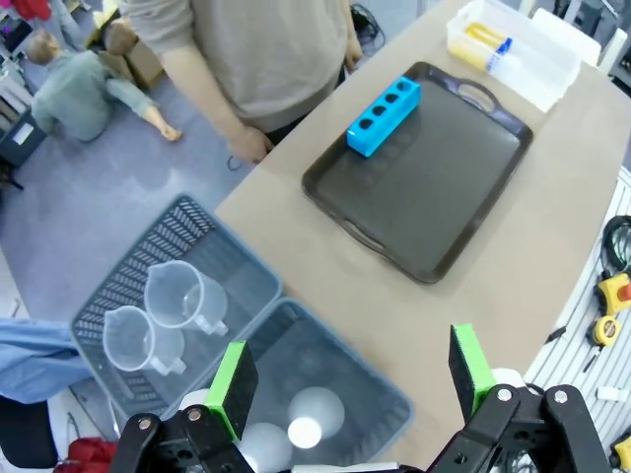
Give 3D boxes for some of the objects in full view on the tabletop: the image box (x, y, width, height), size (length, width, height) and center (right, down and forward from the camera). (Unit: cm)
dark brown serving tray: [303, 63, 230, 220]; [41.1, 28.7, 1.8]; [20.8, -14.8, 61.6] cm

